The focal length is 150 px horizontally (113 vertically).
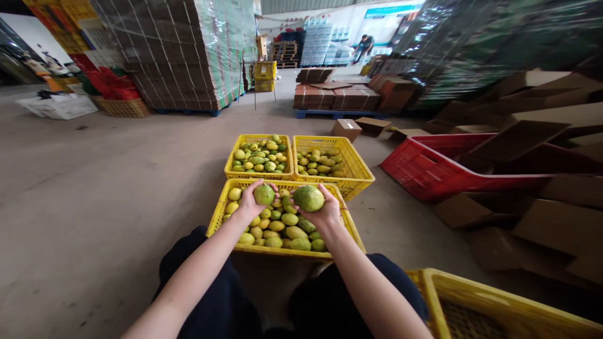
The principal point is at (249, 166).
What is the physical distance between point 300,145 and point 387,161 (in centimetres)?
67.3

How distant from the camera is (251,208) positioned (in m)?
0.339

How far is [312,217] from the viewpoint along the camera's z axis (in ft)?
1.056

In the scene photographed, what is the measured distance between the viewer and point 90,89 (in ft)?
6.487

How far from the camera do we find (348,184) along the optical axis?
72.6cm

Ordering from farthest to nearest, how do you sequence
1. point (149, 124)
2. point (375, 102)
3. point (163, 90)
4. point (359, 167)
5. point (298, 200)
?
1. point (149, 124)
2. point (163, 90)
3. point (375, 102)
4. point (359, 167)
5. point (298, 200)

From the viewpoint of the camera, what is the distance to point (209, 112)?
2019 millimetres

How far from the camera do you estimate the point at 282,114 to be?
1.945 meters

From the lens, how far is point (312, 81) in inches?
80.76

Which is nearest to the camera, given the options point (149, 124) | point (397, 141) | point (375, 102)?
point (397, 141)

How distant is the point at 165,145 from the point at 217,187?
0.910m

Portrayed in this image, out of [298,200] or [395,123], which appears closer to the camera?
[298,200]

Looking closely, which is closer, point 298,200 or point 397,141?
point 298,200

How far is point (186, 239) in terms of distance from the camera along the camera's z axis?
0.355m

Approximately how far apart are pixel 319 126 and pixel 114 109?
2693 mm

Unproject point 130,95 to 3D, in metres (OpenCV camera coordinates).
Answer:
(-1.515, -1.199, 1.903)

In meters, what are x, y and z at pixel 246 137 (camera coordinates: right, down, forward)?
(-0.023, -0.270, 1.062)

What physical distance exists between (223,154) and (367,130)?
1.484m

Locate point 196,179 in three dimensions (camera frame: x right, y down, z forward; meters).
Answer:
(-0.376, 0.122, 1.052)

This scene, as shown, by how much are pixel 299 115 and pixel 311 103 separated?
0.199 meters

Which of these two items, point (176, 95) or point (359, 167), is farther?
point (176, 95)

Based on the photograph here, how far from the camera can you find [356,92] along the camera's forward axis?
5.390 feet

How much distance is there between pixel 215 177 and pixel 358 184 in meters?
0.843
